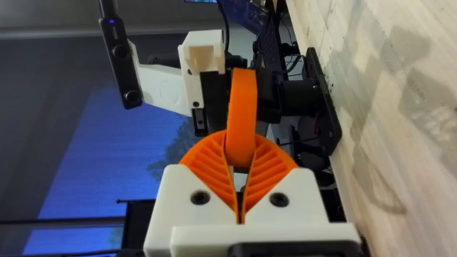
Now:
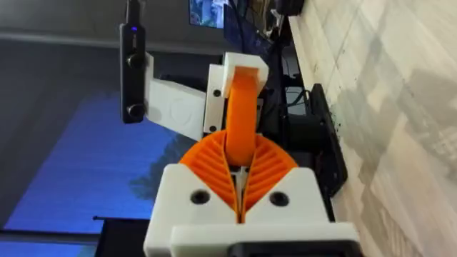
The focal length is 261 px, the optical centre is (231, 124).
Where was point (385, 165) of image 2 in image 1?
[372, 118]
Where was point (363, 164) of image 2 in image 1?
[354, 122]
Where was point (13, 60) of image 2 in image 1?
[18, 59]
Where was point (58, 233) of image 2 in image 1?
[87, 219]
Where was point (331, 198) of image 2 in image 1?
[330, 156]
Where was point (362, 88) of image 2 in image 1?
[349, 45]
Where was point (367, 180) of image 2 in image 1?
[357, 136]
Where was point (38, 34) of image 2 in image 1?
[38, 30]
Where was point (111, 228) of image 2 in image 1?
[134, 210]
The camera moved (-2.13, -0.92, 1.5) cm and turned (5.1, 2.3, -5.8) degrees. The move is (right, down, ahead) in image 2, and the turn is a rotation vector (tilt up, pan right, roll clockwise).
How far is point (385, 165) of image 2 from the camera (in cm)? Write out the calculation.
Match in image 1: (372, 118)
Lens distortion: small
Without the rotation = (372, 118) rotated by (-5.1, -2.3, 5.8) degrees = (358, 155)
Disparity in x = 358 - 385 = -27 px
Pixels from centre = 358 - 231 = 127 px
Depth = (focal length · move right - pixels from centre · move ahead) / disparity = (261 · (-2.13) - 127 · 1.5) / (-27) = (-555.93 - 190.5) / (-27) = -746.43 / (-27) = 27.6 cm
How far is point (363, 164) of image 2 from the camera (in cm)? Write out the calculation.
Match in image 1: (354, 122)
Lens distortion: small
Without the rotation = (354, 122) rotated by (-5.1, -2.3, 5.8) degrees = (340, 157)
Disparity in x = 340 - 363 = -23 px
Pixels from centre = 340 - 231 = 109 px
Depth = (focal length · move right - pixels from centre · move ahead) / disparity = (261 · (-2.13) - 109 · 1.5) / (-23) = (-555.93 - 163.5) / (-23) = -719.43 / (-23) = 31.3 cm
